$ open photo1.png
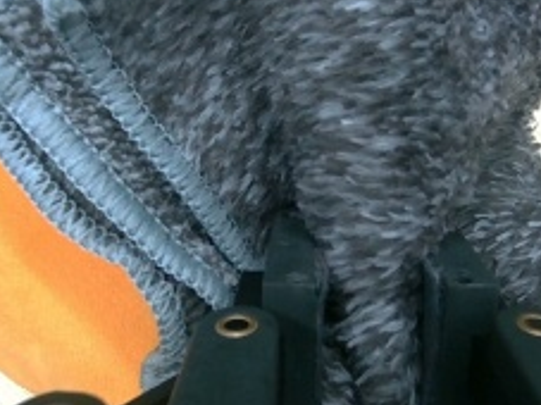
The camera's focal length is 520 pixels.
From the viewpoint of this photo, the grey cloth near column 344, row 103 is 85 millimetres away.
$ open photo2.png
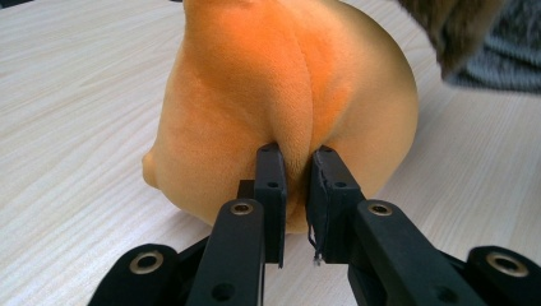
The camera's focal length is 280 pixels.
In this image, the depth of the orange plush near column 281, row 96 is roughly 90 millimetres.
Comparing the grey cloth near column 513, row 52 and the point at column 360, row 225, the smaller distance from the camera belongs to the point at column 360, row 225.
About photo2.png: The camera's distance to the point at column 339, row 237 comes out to 79 millimetres.
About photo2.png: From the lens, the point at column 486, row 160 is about 224 millimetres away.
